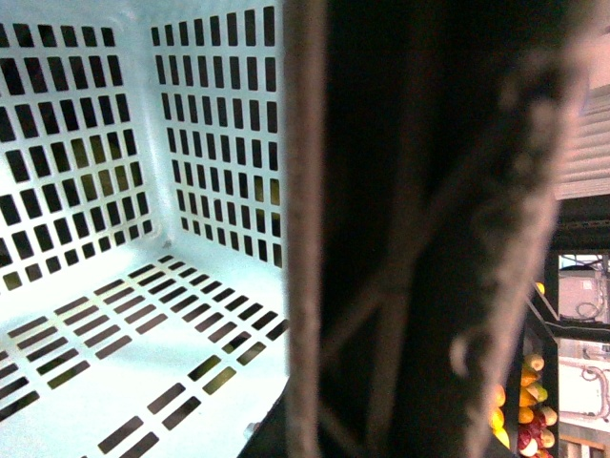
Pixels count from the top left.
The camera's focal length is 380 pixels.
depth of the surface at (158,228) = 344 mm
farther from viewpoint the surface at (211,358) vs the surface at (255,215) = The surface at (255,215)
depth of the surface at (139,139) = 302 mm
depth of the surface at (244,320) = 295 mm
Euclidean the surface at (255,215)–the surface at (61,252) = 147 mm
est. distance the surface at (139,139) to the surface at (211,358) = 179 mm
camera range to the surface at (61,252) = 281 mm
